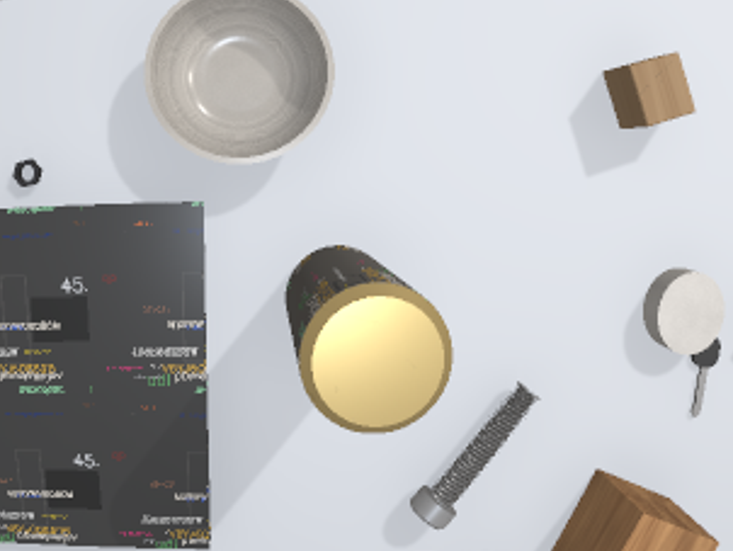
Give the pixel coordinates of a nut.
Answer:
[20,178]

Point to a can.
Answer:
[365,341]

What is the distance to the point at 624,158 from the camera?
15.33 inches

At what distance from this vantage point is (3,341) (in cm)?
34.2

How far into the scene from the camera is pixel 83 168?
0.349 metres

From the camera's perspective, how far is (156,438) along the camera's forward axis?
0.361 meters

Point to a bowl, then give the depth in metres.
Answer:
[239, 71], 0.350 metres

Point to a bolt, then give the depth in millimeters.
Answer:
(469, 462), 381 millimeters

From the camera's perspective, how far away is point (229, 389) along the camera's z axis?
0.375 metres

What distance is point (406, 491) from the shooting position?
398 mm

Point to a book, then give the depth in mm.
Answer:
[88, 372], 351 mm

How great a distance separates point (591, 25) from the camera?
0.377 metres

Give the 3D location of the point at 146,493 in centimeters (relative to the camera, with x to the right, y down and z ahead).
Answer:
(-11.5, 11.5, 36.4)

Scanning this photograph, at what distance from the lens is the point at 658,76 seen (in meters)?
0.353

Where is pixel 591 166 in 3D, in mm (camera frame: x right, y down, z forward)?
(122, -60, 387)
